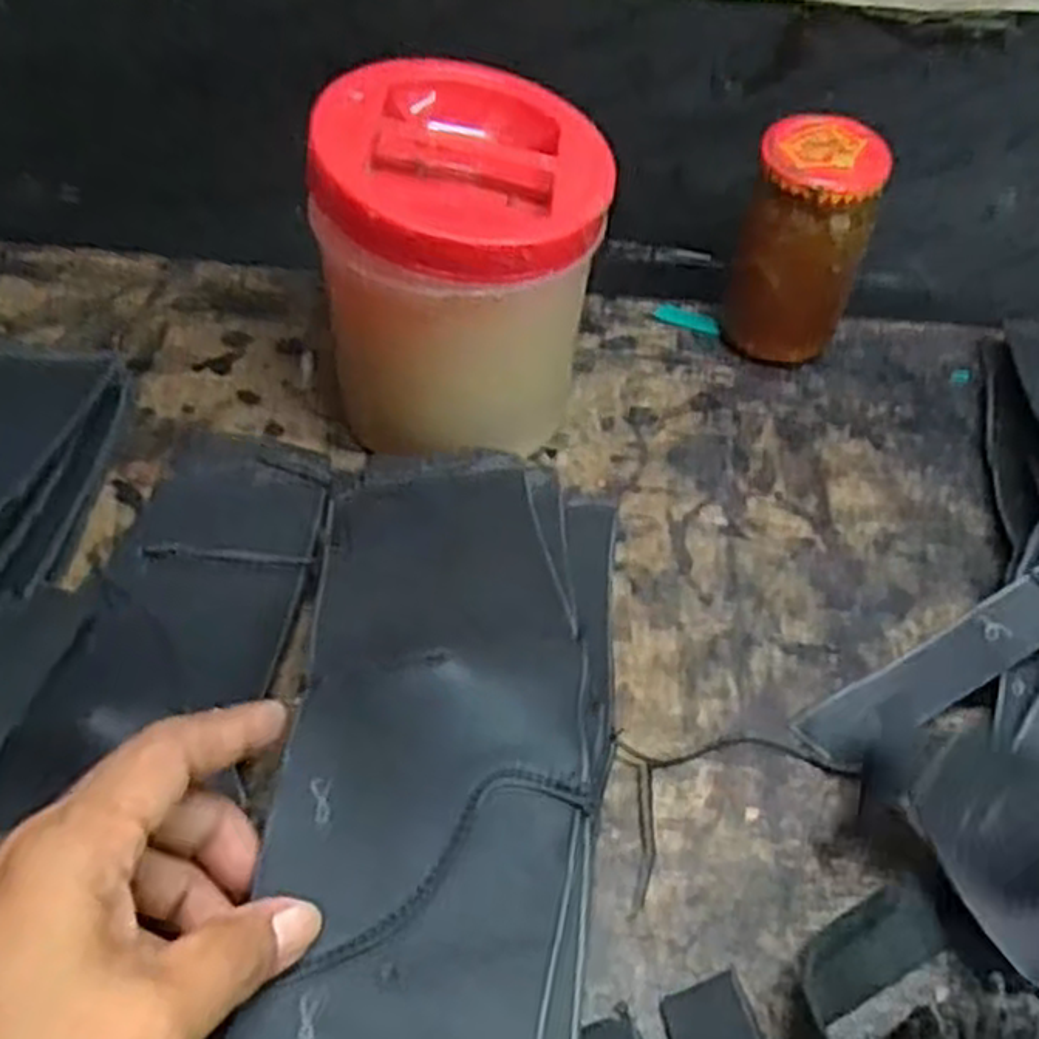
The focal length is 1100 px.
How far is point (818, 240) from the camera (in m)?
0.520
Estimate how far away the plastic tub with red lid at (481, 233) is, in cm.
48.4
